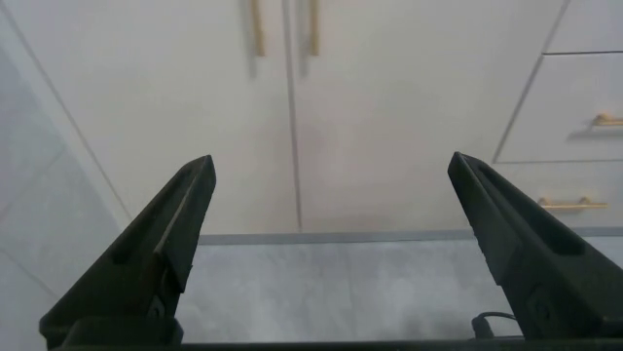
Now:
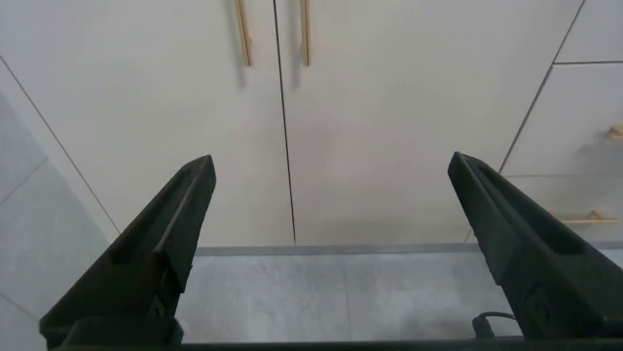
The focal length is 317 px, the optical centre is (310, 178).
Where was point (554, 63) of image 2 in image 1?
[544, 54]
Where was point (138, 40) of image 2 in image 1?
[157, 32]
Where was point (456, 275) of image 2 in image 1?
[454, 262]
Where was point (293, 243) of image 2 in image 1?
[298, 230]
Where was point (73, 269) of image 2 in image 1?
[88, 254]
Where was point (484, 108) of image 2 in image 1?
[479, 97]
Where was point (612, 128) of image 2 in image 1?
[600, 115]
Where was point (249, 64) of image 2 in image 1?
[261, 55]
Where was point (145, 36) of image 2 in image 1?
[163, 29]
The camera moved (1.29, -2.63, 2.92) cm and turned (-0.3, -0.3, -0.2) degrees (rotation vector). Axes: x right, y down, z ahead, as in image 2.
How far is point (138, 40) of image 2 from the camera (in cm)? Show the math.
Match in image 1: (157, 32)
Lens distortion: small
Corrected for the turn = (157, 32) rotated by (0.3, 0.3, 0.2) degrees = (159, 30)
Shift in x = 159 - 138 = 21 px
Pixels from centre = 159 - 310 = -151 px
Depth = (focal length * move right - pixels from centre * move ahead) / shift = (317 * 1.29 - (-151) * 2.92) / 21 = (408.93 - (-440.92)) / 21 = 849.85 / 21 = 40.5 cm
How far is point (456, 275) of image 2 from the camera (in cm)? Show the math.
Match in image 1: (454, 262)
Lens distortion: small
Corrected for the turn = (454, 262) rotated by (0.3, 0.3, 0.2) degrees = (456, 261)
Shift in y = 261 - 275 = -14 px
Pixels from centre = 261 - 178 = 83 px
Depth = (focal length * move down - pixels from centre * move ahead) / shift = (317 * (-2.63) - 83 * 2.92) / (-14) = (-833.71 - 242.36) / (-14) = -1076.07 / (-14) = 76.9 cm
